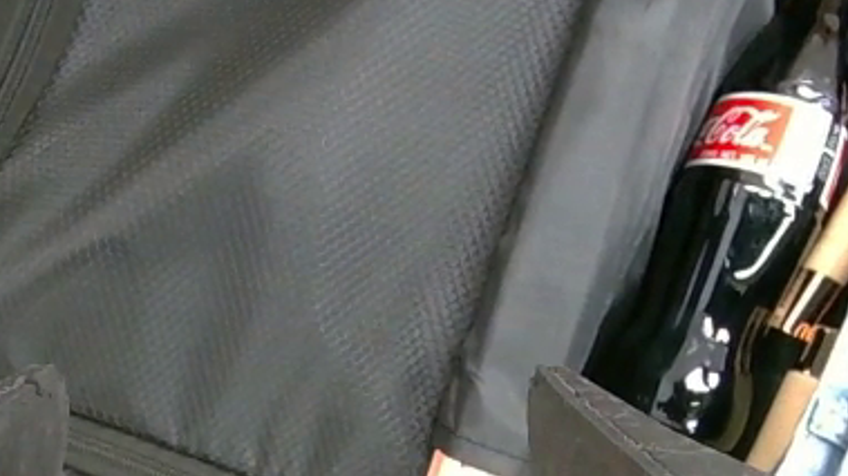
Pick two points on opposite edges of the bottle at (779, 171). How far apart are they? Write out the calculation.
Physical size ≈ 5.7 cm
Edges: (698, 134), (830, 195)
Apparent size = √((830 − 698)² + (195 − 134)²) = 145 px
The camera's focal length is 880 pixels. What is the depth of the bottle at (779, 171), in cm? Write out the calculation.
Depth = focal length × physical size / apparent size = 880 × 5.7 / 145 = 34.6 cm
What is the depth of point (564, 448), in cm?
12.5
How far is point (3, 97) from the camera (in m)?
0.348
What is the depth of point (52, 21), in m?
0.352
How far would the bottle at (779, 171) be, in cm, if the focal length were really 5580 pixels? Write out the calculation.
Depth = focal length × physical size / apparent size = 5580 × 5.7 / 145 = 219.4 cm
